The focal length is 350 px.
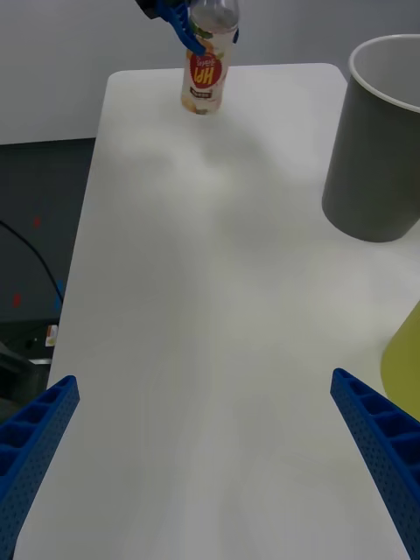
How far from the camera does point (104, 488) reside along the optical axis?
0.341 m

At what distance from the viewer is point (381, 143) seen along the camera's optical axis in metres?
0.416

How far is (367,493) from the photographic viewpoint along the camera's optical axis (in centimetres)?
35.5

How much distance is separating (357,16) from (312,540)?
82.51 inches

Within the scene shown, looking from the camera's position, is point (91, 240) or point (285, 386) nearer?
point (285, 386)

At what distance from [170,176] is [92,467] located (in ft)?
1.504

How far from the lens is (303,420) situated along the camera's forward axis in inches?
15.38

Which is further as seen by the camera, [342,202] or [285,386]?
[342,202]

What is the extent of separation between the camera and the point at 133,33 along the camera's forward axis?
1.501 metres

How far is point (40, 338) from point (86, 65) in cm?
129.8

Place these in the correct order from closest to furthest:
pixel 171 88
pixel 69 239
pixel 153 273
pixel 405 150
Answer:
pixel 405 150
pixel 153 273
pixel 171 88
pixel 69 239

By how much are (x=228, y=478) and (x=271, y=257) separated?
11.94 inches

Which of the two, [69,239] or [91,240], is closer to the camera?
[91,240]

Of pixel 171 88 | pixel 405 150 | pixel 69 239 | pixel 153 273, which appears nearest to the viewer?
pixel 405 150

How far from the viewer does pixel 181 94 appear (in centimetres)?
71.1

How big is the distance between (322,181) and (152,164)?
0.309 m

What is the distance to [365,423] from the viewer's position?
0.431ft

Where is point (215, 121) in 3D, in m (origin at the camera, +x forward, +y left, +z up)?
(0.711, -0.019, 0.335)

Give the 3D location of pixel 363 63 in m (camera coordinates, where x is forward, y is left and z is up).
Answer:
(0.441, -0.204, 0.285)

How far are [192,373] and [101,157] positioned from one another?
0.433 metres

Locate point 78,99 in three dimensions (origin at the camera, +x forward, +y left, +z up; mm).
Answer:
(1699, 639, 916)

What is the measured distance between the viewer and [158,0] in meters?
0.470

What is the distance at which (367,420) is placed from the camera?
130mm
